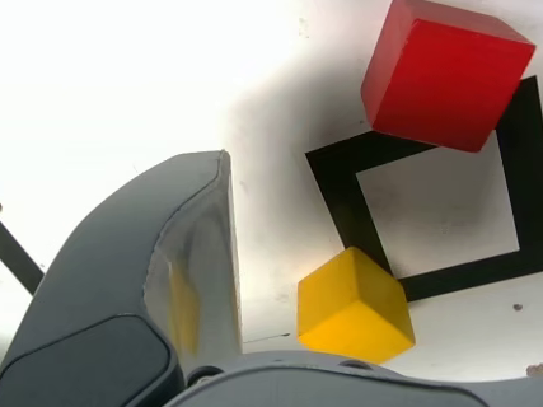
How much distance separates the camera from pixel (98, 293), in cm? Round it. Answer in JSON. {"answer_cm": 8}
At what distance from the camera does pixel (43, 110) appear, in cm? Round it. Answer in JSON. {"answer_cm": 23}
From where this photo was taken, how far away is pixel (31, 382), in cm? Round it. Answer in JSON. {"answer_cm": 6}
